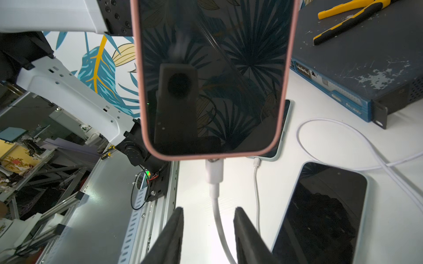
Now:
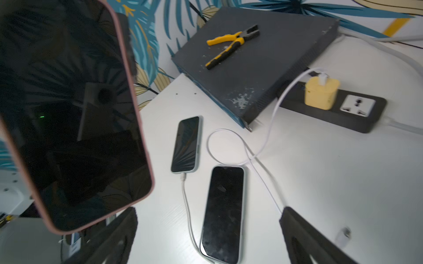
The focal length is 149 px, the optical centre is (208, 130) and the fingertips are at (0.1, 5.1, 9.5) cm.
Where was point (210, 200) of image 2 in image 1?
[295, 202]
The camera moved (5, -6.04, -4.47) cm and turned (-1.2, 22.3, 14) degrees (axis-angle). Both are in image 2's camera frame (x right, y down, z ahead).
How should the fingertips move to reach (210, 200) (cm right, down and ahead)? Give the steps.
In image 1: (295, 202)
Lens distortion: small
With the camera's turn undone = (295, 202) rotated by (1.2, -22.3, -14) degrees = (241, 175)
Parallax in x = 241 − 210 = 31 px
Pixels from centre = 241 − 208 = 33 px
Depth = (focal length × move right − pixels from centre × move ahead) ÷ parallax = (149 × 5 − 33 × (-4.47)) ÷ 31 = (745 − (-147.51)) ÷ 31 = 892.51 ÷ 31 = 28.8 cm
Right of the camera ≈ 0.4 cm
Down from the camera ≈ 12.8 cm
From the fingertips = (right, down, depth) − fingertips = (0.4, 12.8, 28.8) − (0.1, 5.1, 9.5) = (0.3, 7.7, 19.3) cm
Between the fingers? no
